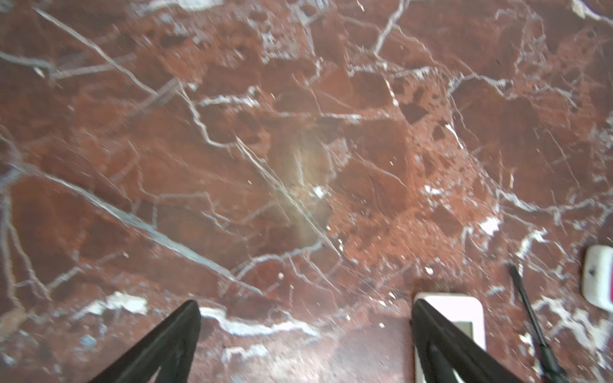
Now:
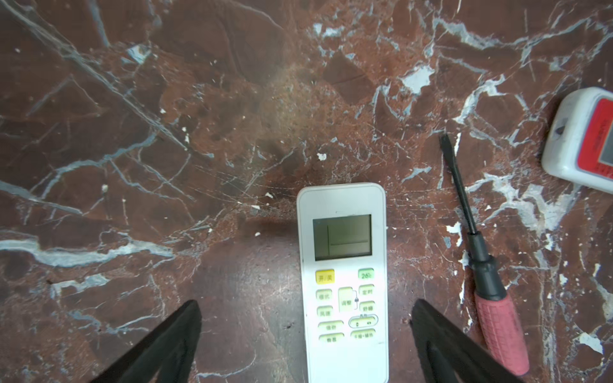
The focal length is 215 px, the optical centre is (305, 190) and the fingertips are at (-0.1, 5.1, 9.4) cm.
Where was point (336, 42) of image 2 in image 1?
[439, 198]
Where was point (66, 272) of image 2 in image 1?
[238, 339]
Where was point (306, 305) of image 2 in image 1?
out of view
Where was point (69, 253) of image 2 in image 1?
[244, 323]
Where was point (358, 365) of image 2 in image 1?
out of view
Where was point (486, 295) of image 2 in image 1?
out of view
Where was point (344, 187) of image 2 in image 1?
[451, 297]
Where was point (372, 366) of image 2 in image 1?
out of view
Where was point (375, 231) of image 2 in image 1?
[476, 337]
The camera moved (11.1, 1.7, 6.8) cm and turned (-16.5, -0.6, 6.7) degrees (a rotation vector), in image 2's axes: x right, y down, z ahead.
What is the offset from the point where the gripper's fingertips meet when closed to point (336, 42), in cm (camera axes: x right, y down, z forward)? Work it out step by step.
In image 1: (439, 198)
Lens distortion: small
With the camera's turn undone = (439, 198) rotated by (16.5, 0.6, -6.7) degrees = (444, 118)
Parallax in x = 444 − 336 = 108 px
Pixels from centre = 444 − 305 = 139 px
Depth = (focal length × move right − pixels from centre × move ahead) / parallax = (215 × 11.1 − 139 × 6.8) / 108 = (2386.5 − 945.2) / 108 = 1441.3 / 108 = 13.3 cm
Right of the camera ≈ 1.9 cm
Down from the camera ≈ -8.6 cm
From the fingertips = (right, down, depth) − fingertips = (1.9, -8.6, 13.3) − (-0.1, 5.1, 9.4) = (2.0, -13.7, 3.9) cm
Between the fingers? no
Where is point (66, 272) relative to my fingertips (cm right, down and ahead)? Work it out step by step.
In image 1: (238, 339)
Lens distortion: small
With the camera's turn undone = (238, 339) rotated by (16.5, 0.6, -6.7) degrees = (262, 266)
Parallax in x = 262 − 66 = 196 px
Pixels from centre = 262 − 305 = -43 px
Depth = (focal length × move right − pixels from centre × move ahead) / parallax = (215 × 11.1 − (-43) × 6.8) / 196 = (2386.5 − (-292.4)) / 196 = 2678.9 / 196 = 13.7 cm
Right of the camera ≈ -15.3 cm
Down from the camera ≈ 4.9 cm
From the fingertips = (right, down, depth) − fingertips = (-15.3, 4.9, 13.7) − (-0.1, 5.1, 9.4) = (-15.2, -0.2, 4.3) cm
Between the fingers? no
